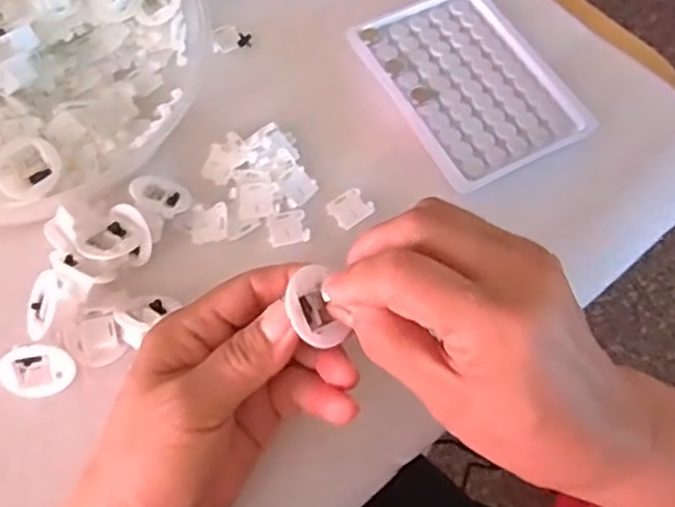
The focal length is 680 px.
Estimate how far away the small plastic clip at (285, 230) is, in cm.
36.4
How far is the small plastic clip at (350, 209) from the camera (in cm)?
37.3
